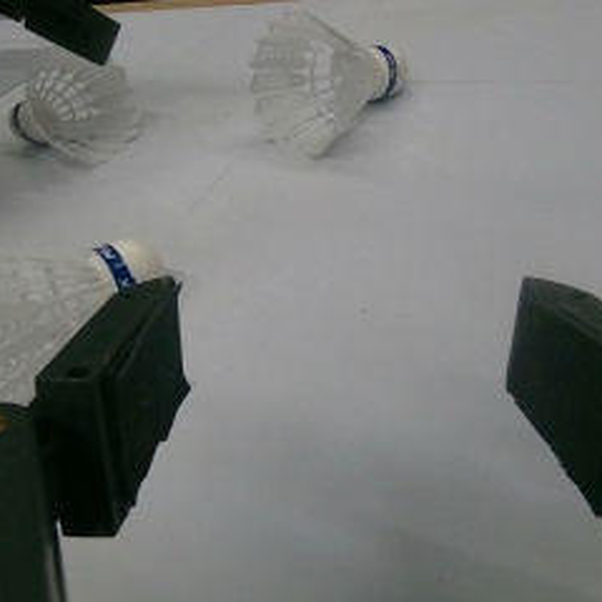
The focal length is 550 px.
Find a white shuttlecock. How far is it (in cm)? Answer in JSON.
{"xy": [319, 76], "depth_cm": 25.5}
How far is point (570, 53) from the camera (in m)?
0.29
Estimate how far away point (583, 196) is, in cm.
20.4
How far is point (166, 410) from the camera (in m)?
0.09
